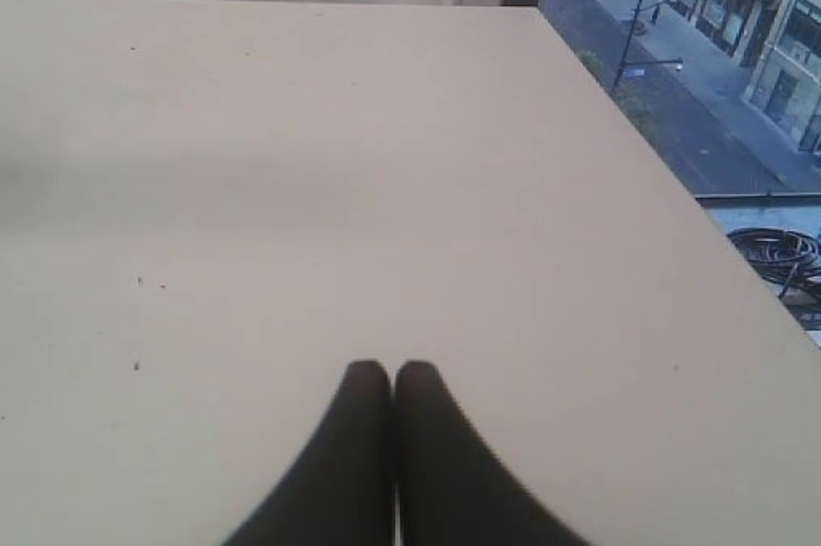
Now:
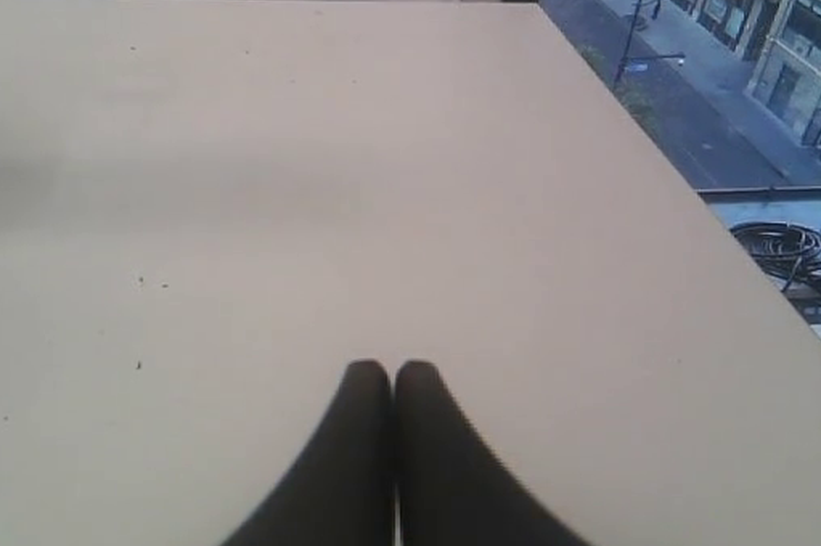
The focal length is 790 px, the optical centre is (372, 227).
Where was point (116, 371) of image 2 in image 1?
[114, 372]
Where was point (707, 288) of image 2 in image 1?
[705, 293]
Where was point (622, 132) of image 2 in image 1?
[621, 136]
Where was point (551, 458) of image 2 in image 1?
[550, 462]
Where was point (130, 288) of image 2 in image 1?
[129, 288]
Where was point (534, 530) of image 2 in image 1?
on the gripper
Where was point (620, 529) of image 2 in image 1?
[618, 533]
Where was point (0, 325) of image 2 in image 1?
out of view
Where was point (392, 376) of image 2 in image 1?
on the gripper
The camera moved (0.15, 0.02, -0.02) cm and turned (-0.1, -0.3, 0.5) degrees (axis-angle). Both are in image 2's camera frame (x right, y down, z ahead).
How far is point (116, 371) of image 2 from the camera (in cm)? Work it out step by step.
In image 1: (114, 372)
Lens distortion: small
Without the rotation = (114, 372) rotated by (0.1, 0.3, -0.5) degrees = (120, 373)
Disparity in x = 120 - 116 = 4 px, too small to triangulate
Depth ≈ 33.8 cm
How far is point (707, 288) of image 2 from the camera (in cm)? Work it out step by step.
In image 1: (705, 293)
Lens distortion: small
Without the rotation = (705, 293) rotated by (0.1, 0.3, -0.5) degrees = (710, 289)
Disparity in x = 710 - 707 = 3 px, too small to triangulate
Depth ≈ 41.8 cm
